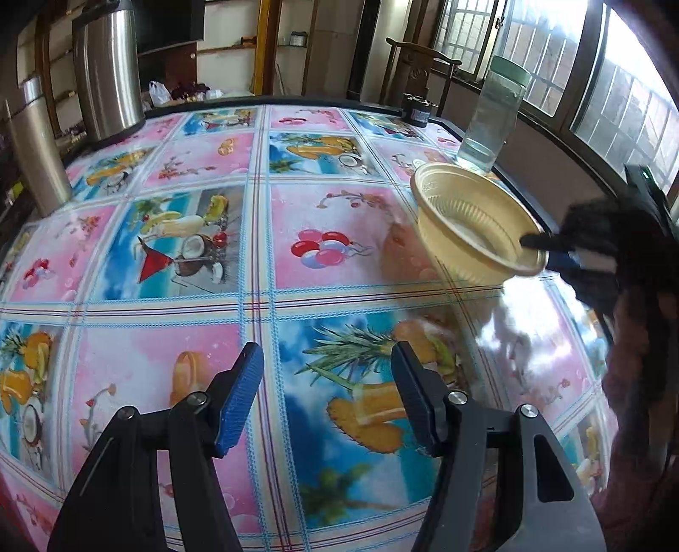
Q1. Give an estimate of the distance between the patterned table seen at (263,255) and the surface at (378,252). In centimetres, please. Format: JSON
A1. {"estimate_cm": 8.6}

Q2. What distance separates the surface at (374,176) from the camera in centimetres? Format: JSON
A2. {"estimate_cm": 27.1}

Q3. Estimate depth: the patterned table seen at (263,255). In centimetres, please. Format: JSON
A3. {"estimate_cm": 17.9}

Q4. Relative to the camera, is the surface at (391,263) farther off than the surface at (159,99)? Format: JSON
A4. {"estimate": false}

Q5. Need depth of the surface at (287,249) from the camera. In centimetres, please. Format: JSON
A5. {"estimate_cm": 18.5}

